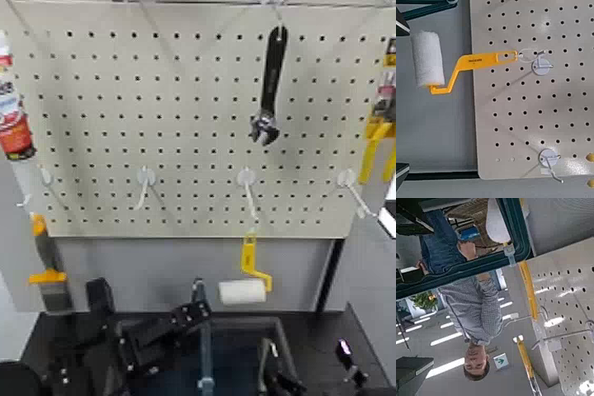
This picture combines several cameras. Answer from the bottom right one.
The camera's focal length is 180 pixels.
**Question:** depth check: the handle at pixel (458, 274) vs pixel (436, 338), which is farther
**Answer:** pixel (436, 338)

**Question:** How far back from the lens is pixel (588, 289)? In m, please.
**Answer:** 0.237 m

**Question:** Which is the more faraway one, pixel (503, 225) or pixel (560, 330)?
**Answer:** pixel (560, 330)

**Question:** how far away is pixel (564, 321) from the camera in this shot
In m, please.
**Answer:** 0.340 m

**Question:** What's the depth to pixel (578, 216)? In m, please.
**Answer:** 0.254 m

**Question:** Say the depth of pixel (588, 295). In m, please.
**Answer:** 0.241 m

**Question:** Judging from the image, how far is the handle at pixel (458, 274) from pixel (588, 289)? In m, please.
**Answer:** 0.187 m

